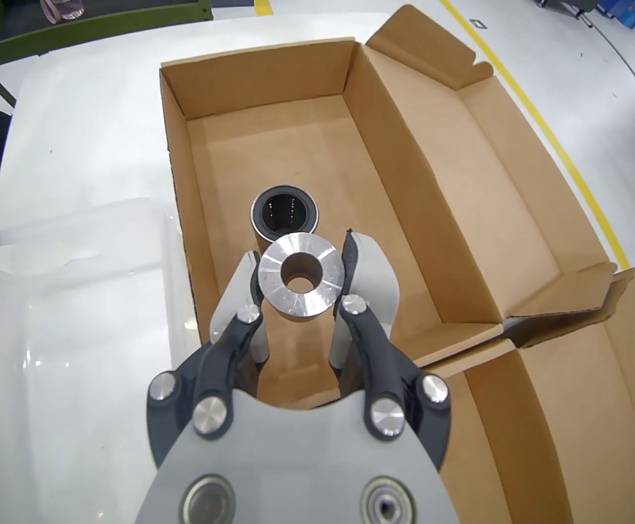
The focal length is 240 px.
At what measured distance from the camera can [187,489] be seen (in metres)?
0.044

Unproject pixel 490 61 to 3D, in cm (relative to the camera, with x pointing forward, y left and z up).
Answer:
(126.5, -105.5, 110.9)

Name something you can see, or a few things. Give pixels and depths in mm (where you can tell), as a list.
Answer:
- dark cylindrical bushing [282, 215]: 200 mm
- silver metal ring [301, 277]

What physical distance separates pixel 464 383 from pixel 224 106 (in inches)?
15.33

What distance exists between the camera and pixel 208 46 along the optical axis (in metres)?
0.319

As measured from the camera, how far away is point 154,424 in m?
0.060

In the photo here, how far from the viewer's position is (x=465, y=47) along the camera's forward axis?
280mm

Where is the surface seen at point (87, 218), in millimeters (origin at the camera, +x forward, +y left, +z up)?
(138, 136, 20)

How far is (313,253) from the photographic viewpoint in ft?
0.383

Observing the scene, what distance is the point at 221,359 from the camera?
7.1 centimetres

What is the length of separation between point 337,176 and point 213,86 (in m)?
0.165

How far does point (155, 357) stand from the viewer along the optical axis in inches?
8.04

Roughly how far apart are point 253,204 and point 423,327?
0.633ft

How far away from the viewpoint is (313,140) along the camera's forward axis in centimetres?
28.0

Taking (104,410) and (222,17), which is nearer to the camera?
(104,410)

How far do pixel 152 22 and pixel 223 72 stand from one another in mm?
621

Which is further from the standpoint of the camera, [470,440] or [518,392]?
[470,440]

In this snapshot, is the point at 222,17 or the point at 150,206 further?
the point at 222,17
